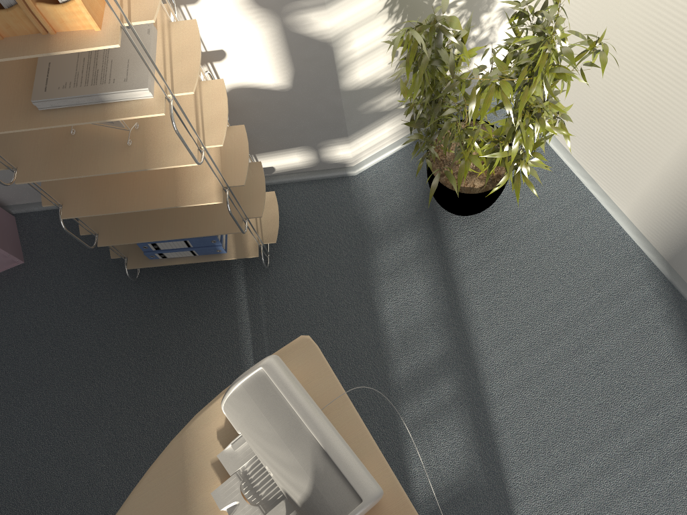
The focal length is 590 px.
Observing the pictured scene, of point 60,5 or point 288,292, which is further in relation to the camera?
point 288,292

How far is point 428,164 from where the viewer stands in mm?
2133

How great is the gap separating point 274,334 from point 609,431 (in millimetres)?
1311

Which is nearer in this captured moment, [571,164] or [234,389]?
[234,389]

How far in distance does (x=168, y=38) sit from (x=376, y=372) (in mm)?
1402

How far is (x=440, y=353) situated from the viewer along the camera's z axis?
91.3 inches

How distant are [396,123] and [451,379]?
3.54 feet

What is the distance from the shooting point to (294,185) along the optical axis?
2.65m

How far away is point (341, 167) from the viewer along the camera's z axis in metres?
2.62

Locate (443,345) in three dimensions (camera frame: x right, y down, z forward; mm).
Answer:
(390, 343, 2330)

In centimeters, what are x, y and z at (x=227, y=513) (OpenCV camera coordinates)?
(-29, 65, 150)

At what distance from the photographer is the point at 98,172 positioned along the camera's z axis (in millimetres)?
1728

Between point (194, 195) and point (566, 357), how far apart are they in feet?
4.90

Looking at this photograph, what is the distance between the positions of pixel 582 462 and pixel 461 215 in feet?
3.38

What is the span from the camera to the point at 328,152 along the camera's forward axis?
2.50 metres

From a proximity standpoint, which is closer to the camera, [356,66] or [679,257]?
[356,66]

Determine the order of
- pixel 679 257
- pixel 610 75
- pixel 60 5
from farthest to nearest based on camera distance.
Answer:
pixel 679 257
pixel 610 75
pixel 60 5

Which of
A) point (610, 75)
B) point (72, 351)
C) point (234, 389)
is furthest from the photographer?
point (72, 351)

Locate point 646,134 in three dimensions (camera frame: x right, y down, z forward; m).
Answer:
(1.04, -0.42, 2.04)

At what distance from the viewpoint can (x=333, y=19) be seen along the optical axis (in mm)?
1806

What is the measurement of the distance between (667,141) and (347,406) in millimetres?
1371

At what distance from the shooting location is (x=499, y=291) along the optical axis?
2.38m

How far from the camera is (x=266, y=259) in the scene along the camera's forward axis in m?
2.54
